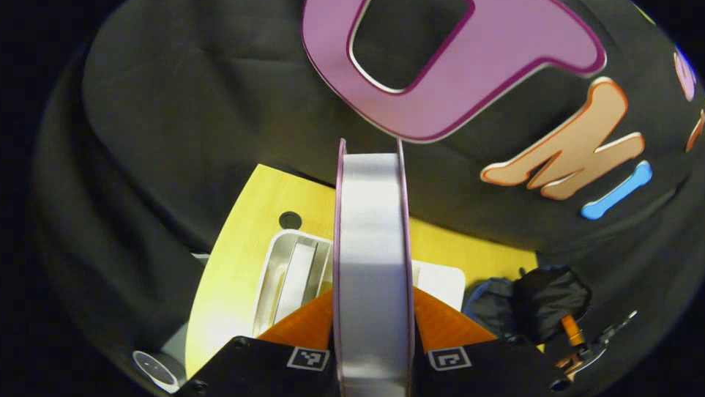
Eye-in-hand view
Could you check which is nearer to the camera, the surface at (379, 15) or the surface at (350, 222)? The surface at (350, 222).
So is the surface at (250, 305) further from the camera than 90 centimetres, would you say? No.
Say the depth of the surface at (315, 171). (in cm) Around 55.9 centimetres.
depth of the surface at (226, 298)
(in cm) Around 39.3 centimetres.
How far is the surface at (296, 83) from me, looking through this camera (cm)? Around 32.4 centimetres.
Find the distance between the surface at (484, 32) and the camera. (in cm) Around 11.6 centimetres.
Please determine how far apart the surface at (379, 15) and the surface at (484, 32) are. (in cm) Around 13.6 centimetres.
